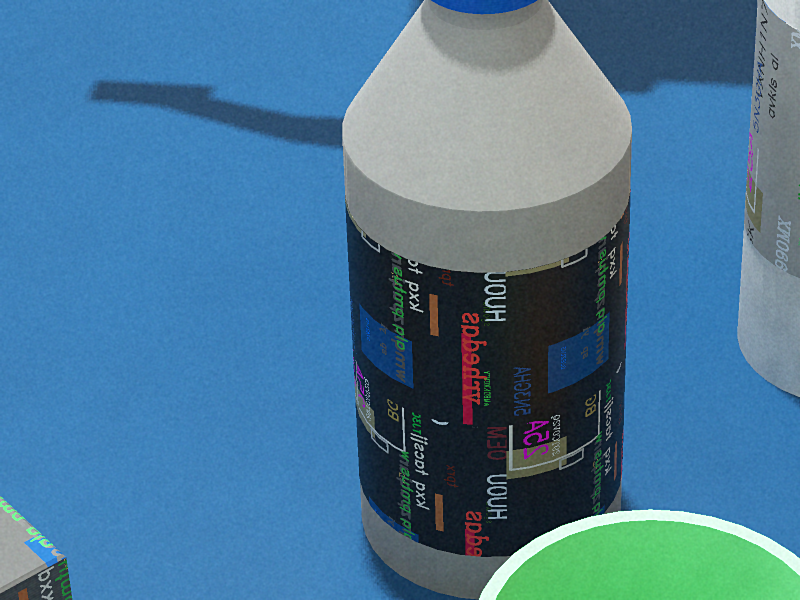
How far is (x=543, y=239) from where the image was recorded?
606 mm

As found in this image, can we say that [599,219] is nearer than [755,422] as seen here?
Yes

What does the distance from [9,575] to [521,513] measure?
134mm

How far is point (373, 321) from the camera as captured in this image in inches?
25.03

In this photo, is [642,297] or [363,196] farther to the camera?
[642,297]

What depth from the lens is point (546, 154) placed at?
0.599 m

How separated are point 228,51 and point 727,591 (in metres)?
0.394

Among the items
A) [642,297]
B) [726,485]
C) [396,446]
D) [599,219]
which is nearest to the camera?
[599,219]

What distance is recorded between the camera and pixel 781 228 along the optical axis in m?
0.704

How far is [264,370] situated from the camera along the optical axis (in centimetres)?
74.7

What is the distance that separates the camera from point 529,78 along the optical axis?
596 mm

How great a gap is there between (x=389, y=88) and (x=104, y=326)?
0.609 feet

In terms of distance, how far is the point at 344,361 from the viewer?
2.458ft

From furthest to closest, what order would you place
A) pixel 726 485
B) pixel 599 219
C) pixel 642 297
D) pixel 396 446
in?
pixel 642 297, pixel 726 485, pixel 396 446, pixel 599 219

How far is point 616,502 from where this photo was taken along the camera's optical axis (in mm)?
683

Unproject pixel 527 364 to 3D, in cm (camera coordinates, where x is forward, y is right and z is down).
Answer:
(62.6, 3.0, 1.5)

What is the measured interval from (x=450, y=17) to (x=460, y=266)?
0.188 ft

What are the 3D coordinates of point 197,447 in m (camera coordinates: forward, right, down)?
(0.722, -0.055, 0.040)

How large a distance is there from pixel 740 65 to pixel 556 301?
267 millimetres

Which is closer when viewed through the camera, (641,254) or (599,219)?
(599,219)

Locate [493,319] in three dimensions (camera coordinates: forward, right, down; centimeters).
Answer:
(61.7, 2.2, 0.5)

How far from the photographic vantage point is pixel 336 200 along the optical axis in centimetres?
81.1

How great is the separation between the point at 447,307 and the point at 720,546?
0.115m
